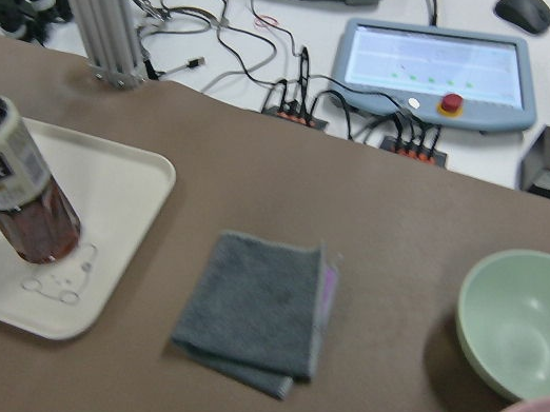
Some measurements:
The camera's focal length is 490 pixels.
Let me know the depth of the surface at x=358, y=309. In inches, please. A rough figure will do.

18 inches.

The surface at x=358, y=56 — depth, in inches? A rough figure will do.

The depth is 32 inches.

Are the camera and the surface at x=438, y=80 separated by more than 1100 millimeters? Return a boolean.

false

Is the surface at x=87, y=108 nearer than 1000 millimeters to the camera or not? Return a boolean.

true

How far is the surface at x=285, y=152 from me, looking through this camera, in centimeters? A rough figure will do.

The camera is 57 centimeters from the surface at x=285, y=152.

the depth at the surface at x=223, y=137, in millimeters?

The camera is 584 millimeters from the surface at x=223, y=137.

